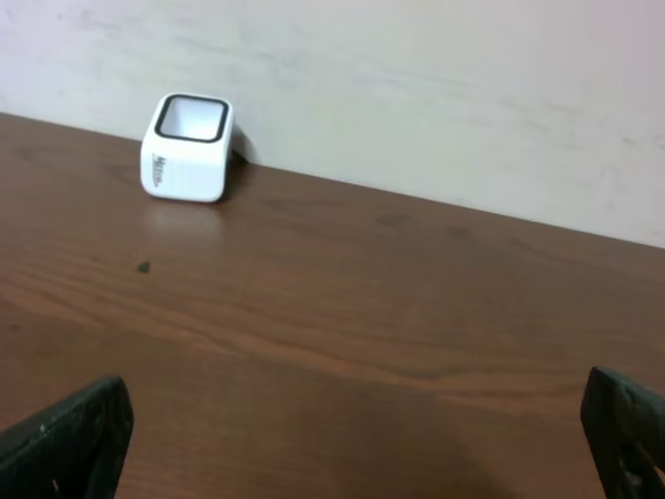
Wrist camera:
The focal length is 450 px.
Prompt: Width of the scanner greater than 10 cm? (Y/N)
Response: N.

